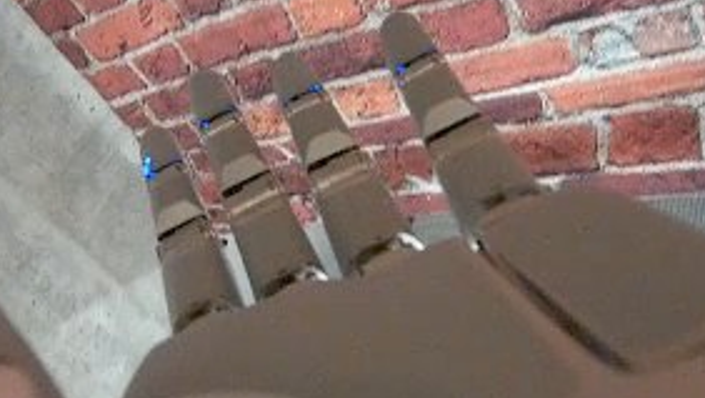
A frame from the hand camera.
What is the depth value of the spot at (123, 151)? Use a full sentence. From where the picture was taken, the spot at (123, 151) is about 39 in away.
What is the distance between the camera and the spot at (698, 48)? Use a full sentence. Along the camera's viewing axis, the spot at (698, 48) is 24 in out.
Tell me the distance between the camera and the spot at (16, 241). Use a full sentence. Relative to the camera, the spot at (16, 241) sits at a depth of 31 in.
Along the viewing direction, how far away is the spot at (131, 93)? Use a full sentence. From where the picture was taken, the spot at (131, 93) is about 34 in away.
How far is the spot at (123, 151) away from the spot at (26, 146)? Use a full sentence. The actual distance between the spot at (123, 151) and the spot at (26, 146) is close to 8 in.
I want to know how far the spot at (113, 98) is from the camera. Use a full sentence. The spot at (113, 98) lies at roughly 34 in from the camera.
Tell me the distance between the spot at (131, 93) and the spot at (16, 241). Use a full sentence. The estimated distance from the spot at (16, 241) to the spot at (131, 93) is 11 in.
